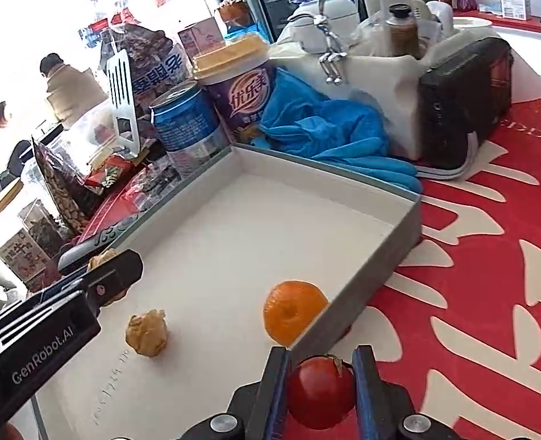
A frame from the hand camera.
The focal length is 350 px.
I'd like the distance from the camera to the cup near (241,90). About 0.322 m.
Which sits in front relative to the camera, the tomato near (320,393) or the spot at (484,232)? The tomato near (320,393).
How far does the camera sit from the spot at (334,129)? About 0.292 m.
